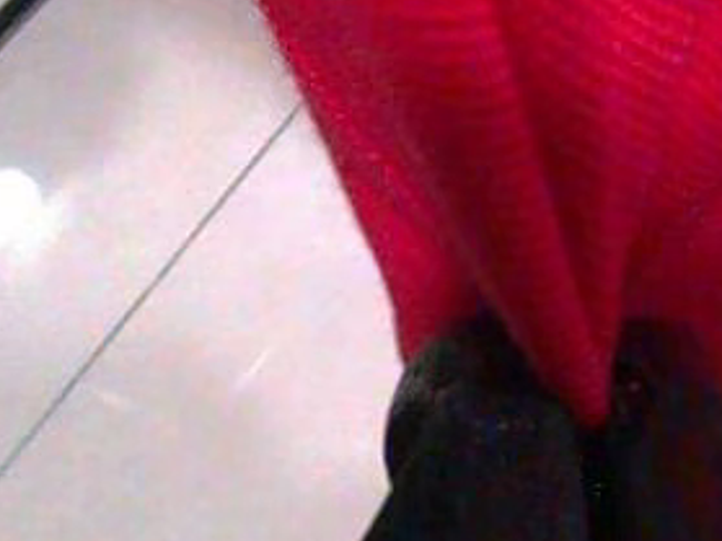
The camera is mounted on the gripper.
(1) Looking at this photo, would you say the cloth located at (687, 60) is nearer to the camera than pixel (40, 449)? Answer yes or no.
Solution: Yes.
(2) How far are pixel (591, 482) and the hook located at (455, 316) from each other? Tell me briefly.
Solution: I don't see any hook in this image.
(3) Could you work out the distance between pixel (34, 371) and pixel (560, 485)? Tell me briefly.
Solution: 0.77 metres
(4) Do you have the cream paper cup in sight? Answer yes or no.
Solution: No.
